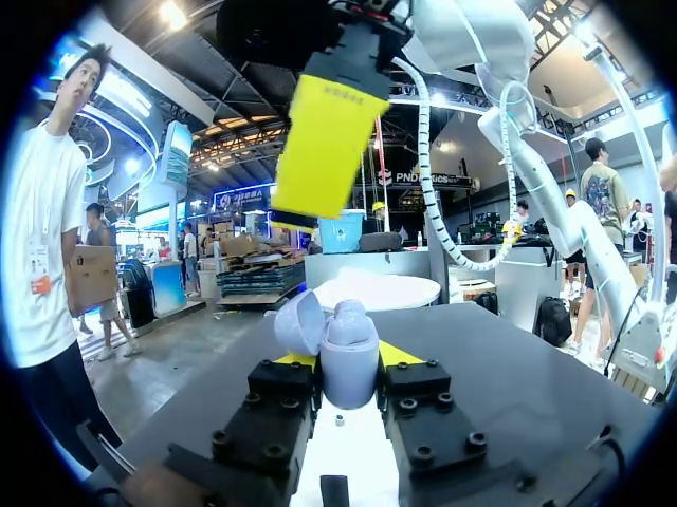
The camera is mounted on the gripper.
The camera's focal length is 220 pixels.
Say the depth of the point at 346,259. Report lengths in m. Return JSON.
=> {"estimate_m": 1.41}
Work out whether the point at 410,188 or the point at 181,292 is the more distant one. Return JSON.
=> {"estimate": "point at 410,188"}
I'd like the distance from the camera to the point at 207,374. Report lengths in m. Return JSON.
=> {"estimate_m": 0.29}
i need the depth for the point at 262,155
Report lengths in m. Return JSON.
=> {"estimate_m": 5.23}
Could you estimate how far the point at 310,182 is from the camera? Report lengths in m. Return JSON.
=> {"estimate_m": 0.06}
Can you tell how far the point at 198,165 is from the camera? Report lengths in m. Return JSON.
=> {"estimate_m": 4.91}
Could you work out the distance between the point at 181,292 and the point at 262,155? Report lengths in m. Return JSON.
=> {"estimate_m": 4.19}
